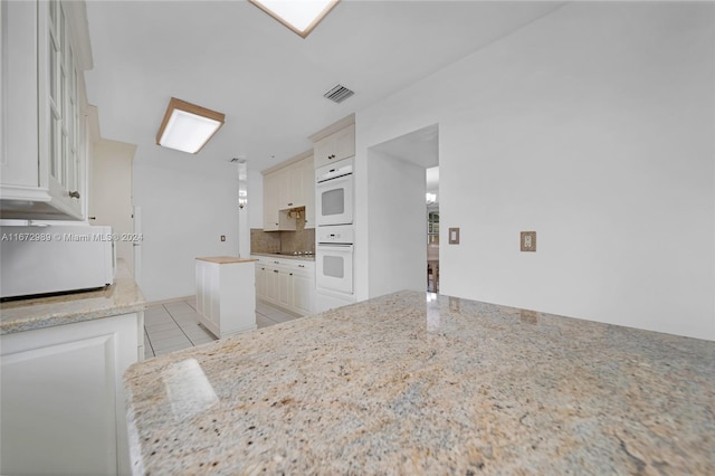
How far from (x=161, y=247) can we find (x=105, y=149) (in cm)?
158

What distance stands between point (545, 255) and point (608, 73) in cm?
99

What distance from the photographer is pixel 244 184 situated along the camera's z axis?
531 centimetres

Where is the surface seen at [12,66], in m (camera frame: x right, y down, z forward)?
(-1.02, -0.51, 0.80)

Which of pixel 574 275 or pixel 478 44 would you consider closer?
pixel 574 275

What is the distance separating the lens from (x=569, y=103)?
152cm

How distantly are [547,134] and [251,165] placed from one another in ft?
14.0

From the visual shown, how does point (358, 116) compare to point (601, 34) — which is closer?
point (601, 34)

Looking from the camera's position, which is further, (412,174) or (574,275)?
(412,174)

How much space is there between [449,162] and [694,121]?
3.78ft

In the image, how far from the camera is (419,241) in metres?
3.14

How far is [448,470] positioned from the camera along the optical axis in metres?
0.29

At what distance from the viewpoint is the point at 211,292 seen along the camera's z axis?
2.94 m

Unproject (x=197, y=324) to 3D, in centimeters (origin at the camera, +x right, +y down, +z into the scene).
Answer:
(-200, 108, 337)

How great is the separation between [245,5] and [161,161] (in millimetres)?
3633

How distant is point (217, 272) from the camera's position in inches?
110

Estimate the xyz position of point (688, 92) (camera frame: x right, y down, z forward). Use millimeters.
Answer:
(1477, -650, 1204)

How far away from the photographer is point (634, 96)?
1331mm

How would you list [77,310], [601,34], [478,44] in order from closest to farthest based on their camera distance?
[77,310]
[601,34]
[478,44]

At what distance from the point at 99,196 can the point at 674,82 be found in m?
5.27

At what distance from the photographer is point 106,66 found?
1972 mm

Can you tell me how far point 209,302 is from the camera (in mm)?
3027

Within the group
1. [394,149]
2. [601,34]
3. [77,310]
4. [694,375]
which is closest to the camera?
[694,375]
